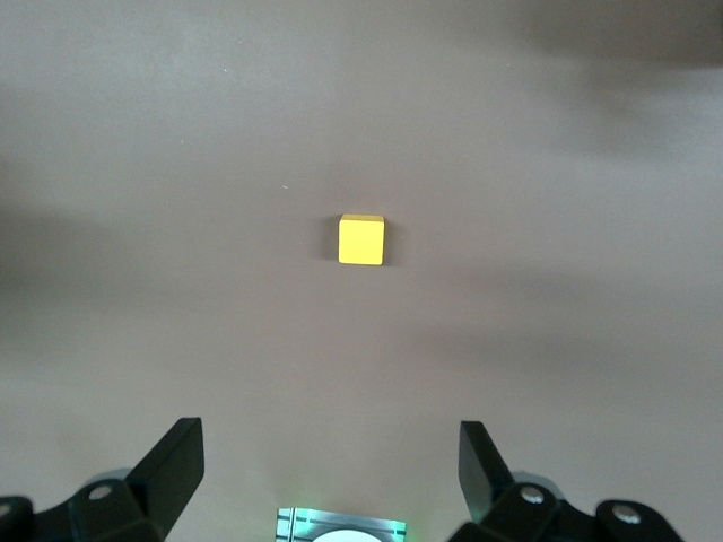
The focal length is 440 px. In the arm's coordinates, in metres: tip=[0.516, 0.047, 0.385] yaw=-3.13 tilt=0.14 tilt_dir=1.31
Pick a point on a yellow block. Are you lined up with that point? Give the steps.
Yellow block: at (359, 230)
Spot straight below the gripper: (362, 249)
Offset right in the picture ≈ -0.003 m
Offset up in the picture ≈ 0.022 m
Picture right, in the arm's axes = (cos(yaw), sin(yaw)) = (cos(-3.13), sin(-3.13)) = (-1.000, -0.012)
Picture up, in the arm's axes = (-sin(yaw), cos(yaw)) = (0.012, -1.000)
Move = offset right × picture right + offset up × picture up = -0.003 × (-1.000, -0.012) + 0.022 × (0.012, -1.000) = (0.003, -0.022) m
Goal = tip + move = (0.516, 0.047) + (0.003, -0.022) = (0.519, 0.025) m
Distance to move = √(0.003² + (-0.022)²) = 0.022 m
Lined up (within 0.02 m)? 0.022 ≥ 0.02, so no
